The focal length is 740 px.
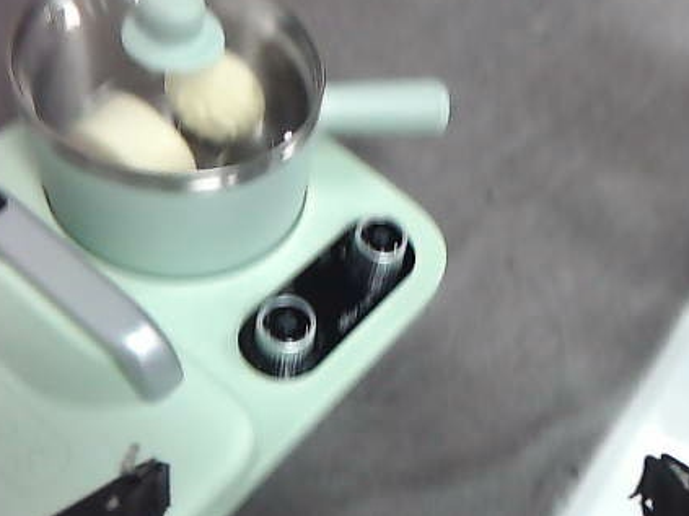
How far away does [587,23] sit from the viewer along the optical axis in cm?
72.2

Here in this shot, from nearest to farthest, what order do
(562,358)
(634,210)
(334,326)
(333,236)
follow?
(334,326) < (333,236) < (562,358) < (634,210)

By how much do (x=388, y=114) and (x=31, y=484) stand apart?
0.900ft

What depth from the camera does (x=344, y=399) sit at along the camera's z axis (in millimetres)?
469

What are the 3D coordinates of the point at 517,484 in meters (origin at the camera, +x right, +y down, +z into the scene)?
(0.109, 0.143, 0.452)

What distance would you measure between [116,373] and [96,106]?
14.7cm

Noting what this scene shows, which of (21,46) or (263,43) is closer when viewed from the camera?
(21,46)

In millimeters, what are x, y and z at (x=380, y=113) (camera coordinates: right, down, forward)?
(22, -87, 450)

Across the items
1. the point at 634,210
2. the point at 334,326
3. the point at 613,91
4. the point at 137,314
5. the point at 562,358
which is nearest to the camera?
the point at 137,314

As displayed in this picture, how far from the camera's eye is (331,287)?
44.5 cm

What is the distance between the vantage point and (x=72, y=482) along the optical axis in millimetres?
335

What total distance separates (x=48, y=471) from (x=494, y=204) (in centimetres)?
37.4

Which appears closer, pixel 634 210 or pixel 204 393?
pixel 204 393

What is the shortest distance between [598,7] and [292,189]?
47.3 cm

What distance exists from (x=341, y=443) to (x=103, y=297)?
0.589 feet

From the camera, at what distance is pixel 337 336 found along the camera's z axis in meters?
0.43

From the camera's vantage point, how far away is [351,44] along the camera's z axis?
2.139 feet

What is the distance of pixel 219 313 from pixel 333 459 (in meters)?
0.11

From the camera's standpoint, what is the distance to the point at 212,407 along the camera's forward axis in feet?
1.18

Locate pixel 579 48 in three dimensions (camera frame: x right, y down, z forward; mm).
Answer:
(222, -199, 700)

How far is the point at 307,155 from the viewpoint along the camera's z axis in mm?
417

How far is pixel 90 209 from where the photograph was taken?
0.39 m
